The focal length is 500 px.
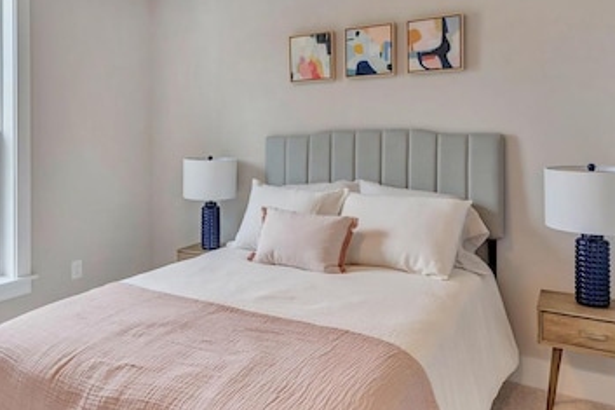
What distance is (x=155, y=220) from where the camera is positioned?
4.04 m

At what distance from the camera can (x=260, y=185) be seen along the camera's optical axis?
10.4ft

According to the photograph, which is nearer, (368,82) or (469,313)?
(469,313)

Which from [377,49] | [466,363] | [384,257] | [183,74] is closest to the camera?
[466,363]

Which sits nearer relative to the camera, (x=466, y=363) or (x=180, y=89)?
(x=466, y=363)

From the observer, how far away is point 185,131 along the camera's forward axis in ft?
12.5

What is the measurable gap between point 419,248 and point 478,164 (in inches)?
26.0

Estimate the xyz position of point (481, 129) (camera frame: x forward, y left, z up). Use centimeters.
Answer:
(284, -96, 43)

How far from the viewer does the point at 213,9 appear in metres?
3.56

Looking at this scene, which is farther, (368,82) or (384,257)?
(368,82)

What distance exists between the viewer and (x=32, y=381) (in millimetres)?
1480

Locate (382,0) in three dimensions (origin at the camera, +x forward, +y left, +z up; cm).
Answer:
(300, -46, 127)

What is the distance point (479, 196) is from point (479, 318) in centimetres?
74

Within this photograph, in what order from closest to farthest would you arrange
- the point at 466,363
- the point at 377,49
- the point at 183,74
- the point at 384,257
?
the point at 466,363, the point at 384,257, the point at 377,49, the point at 183,74

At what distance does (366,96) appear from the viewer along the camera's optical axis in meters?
3.13

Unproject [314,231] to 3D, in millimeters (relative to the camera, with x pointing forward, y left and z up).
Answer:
(2523, -27, -119)

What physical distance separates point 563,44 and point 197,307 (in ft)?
7.29

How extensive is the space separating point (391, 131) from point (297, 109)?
27.6 inches

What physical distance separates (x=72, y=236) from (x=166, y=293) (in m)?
1.64

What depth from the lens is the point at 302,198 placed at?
9.32ft

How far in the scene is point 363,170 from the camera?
10.1 ft

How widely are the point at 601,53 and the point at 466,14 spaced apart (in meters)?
0.70

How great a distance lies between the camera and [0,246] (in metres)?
3.03
